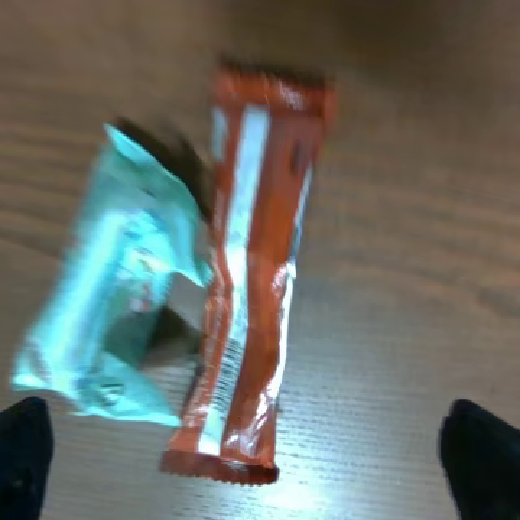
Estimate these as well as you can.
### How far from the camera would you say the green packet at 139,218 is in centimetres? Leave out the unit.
17.1

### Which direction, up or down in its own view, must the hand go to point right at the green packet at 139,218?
up

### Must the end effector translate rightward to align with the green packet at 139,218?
No.

